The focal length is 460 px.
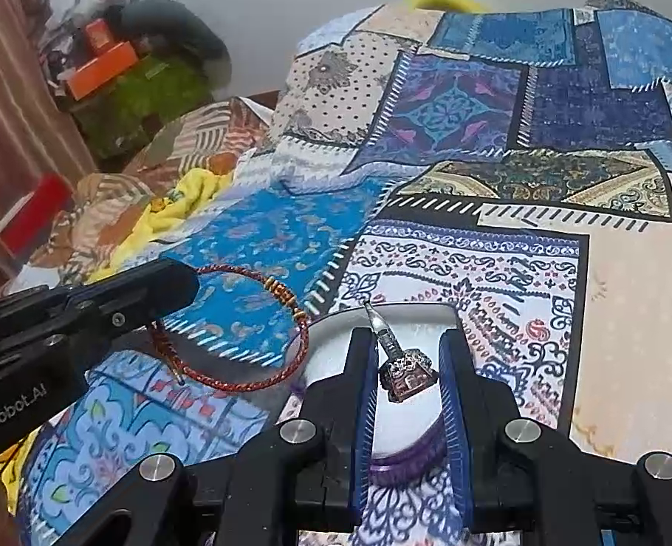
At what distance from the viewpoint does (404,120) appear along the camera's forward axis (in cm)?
59.7

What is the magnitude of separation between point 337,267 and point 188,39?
1624mm

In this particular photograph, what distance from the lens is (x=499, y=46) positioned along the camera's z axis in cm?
67.0

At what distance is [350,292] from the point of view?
1.071 feet

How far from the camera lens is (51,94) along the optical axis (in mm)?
1566

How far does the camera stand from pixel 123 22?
1371 mm

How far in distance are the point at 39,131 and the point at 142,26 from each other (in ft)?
2.101

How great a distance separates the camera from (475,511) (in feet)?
0.205

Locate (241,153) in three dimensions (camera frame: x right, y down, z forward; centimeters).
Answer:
(-23.5, -28.4, 106.8)

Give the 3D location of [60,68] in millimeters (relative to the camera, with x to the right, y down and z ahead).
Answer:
(-1180, -797, 1508)

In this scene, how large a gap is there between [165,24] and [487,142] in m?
1.497

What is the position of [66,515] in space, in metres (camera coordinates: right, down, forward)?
(-0.202, 0.178, 0.255)

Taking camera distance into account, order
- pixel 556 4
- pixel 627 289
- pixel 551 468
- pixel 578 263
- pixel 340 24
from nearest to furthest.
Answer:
pixel 551 468 → pixel 627 289 → pixel 578 263 → pixel 340 24 → pixel 556 4

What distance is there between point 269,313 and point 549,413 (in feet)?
0.696

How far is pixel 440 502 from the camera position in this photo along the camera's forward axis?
195 mm

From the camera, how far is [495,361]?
25.1 centimetres

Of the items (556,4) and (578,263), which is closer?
(578,263)

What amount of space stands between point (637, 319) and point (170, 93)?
177.0cm

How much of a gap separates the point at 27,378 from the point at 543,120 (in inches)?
23.12

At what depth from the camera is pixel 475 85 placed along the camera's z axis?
0.581m

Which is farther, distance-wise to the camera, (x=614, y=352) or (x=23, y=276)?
(x=23, y=276)

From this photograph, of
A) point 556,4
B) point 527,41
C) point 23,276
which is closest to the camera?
point 527,41
